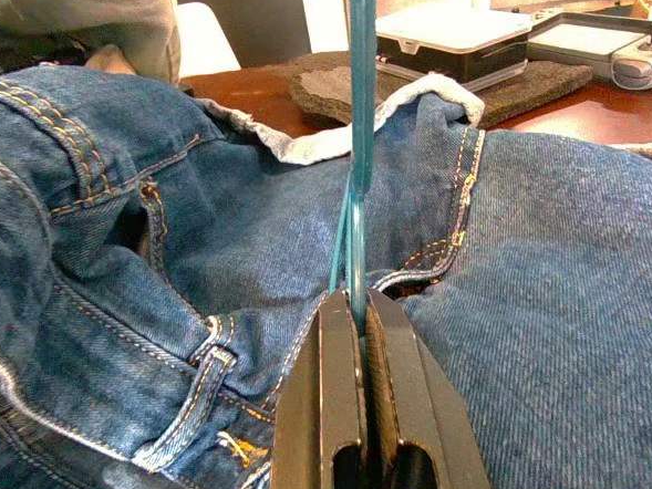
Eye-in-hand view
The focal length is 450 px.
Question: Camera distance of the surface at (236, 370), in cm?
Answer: About 14.1 cm.

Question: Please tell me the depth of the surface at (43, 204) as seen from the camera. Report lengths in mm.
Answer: About 125 mm.

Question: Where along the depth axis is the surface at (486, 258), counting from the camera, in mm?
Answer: About 152 mm.

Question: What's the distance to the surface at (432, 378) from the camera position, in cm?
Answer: About 7.6 cm.

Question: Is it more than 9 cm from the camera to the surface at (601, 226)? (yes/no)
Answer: Yes.

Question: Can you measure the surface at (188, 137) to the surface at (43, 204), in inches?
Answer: About 3.7 in.

